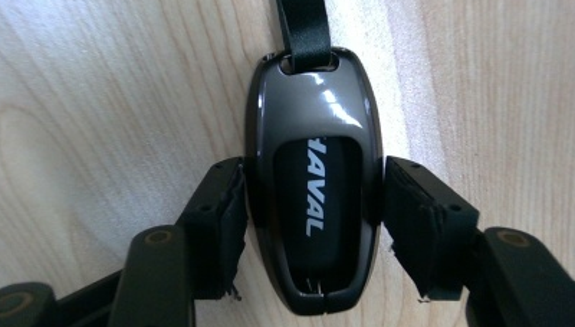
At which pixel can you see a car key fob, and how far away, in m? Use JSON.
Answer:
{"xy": [314, 169], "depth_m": 0.083}

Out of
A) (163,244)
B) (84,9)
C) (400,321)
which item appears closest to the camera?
(163,244)

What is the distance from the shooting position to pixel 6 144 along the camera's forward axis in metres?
0.100

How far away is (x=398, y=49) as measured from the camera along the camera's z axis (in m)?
0.099

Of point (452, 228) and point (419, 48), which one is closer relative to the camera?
point (452, 228)

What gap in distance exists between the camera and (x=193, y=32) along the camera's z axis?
0.308ft

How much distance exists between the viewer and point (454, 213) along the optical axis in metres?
0.066

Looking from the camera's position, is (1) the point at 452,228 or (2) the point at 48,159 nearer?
(1) the point at 452,228

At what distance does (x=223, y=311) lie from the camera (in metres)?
0.124

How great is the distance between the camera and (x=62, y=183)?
0.105 meters

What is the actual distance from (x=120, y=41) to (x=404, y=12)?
0.087 metres

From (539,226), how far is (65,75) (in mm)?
177

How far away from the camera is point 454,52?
10.1 cm

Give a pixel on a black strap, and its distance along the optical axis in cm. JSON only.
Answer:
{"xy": [304, 23], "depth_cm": 7.6}

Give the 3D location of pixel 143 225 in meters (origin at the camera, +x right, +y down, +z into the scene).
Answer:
(-0.051, 0.022, 0.111)

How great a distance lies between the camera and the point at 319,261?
0.297 feet

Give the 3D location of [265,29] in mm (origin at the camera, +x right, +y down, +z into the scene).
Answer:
(-7, -41, 95)

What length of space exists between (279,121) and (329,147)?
1.5cm

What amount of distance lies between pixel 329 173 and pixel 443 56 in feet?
0.186
